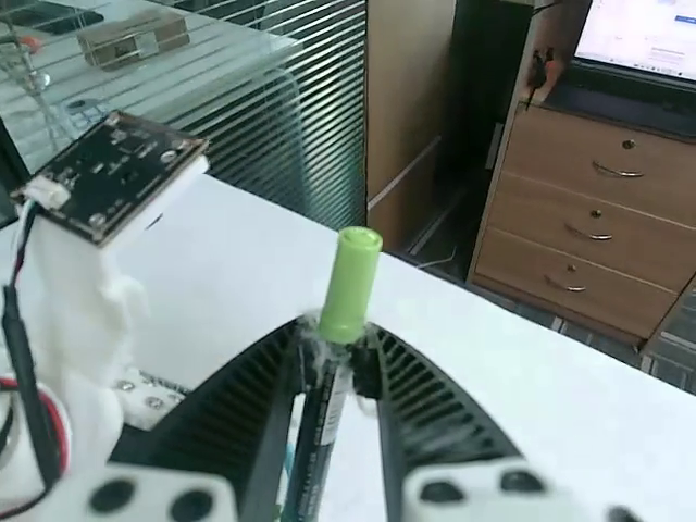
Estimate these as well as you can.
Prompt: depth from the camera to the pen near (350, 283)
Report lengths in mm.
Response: About 118 millimeters

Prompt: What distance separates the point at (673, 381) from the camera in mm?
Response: About 1303 millimeters

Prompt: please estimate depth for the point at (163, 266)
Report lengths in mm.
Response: About 561 millimeters

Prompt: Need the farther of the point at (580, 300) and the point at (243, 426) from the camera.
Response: The point at (580, 300)

